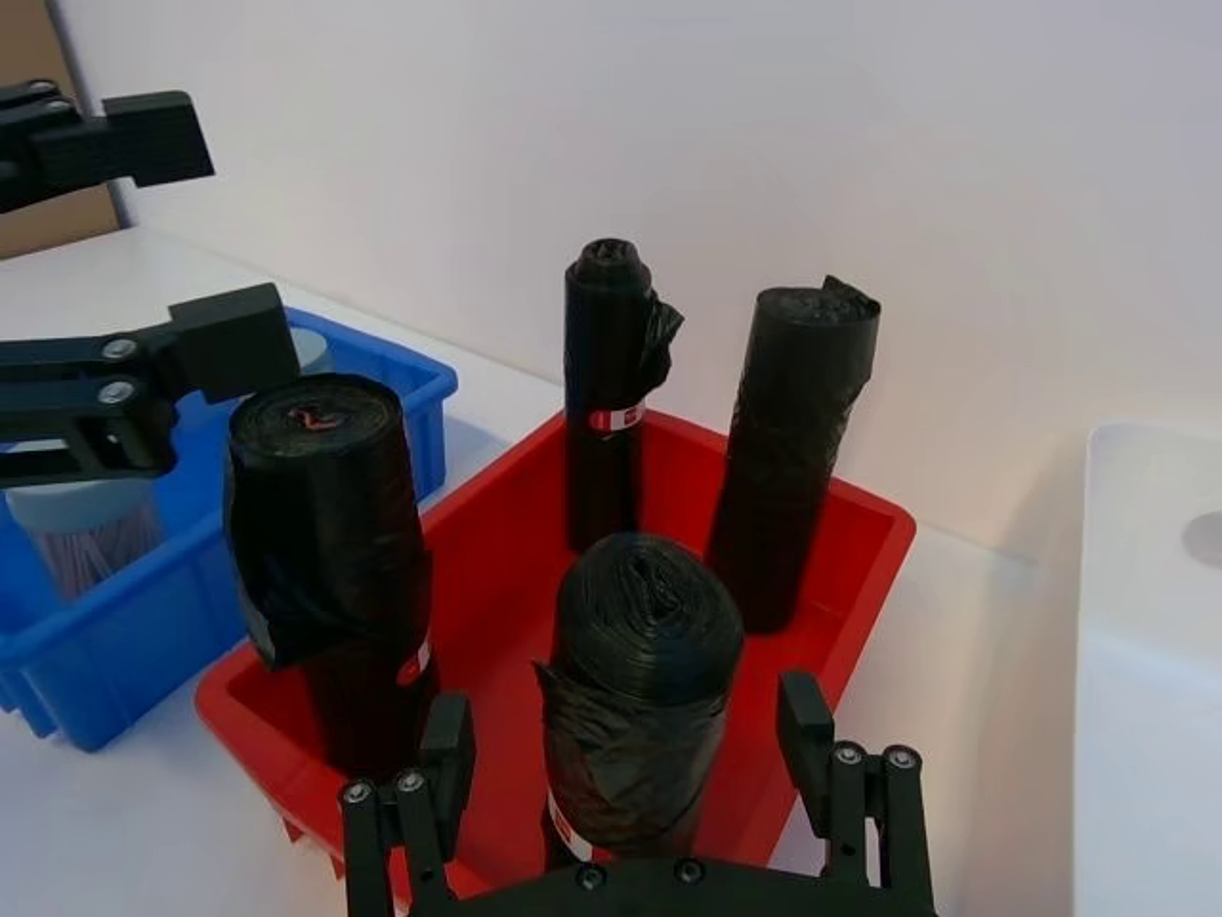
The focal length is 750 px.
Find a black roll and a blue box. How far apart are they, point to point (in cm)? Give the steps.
Black roll: at (808, 363), depth: about 27.9 cm
Blue box: at (86, 663), depth: about 27.8 cm
Gap across the image: about 29.1 cm
Depth gap = 27.9 - 27.8 = 0.1 cm
Straight-line distance = sqrt(gap across the image^2 + depth gap^2) = sqrt(29.1^2 + 0.1^2) = 29.1 cm
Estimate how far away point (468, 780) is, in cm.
15.2
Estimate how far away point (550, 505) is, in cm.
38.9
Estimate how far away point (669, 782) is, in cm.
16.0
